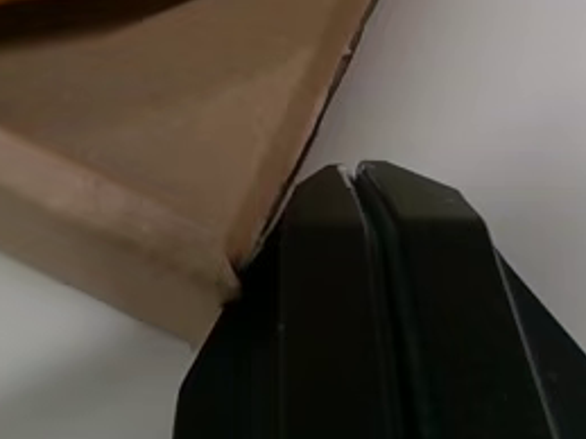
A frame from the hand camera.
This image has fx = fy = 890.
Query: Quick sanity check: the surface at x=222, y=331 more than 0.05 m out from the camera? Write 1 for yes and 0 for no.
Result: 1
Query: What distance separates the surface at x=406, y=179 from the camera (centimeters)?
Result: 8.5 cm.
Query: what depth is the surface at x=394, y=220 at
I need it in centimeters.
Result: 7.5 cm.
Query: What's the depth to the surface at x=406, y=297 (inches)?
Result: 2.7 in.
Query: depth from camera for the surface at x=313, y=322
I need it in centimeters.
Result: 6.7 cm.
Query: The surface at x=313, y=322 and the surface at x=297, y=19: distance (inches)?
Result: 3.2 in.
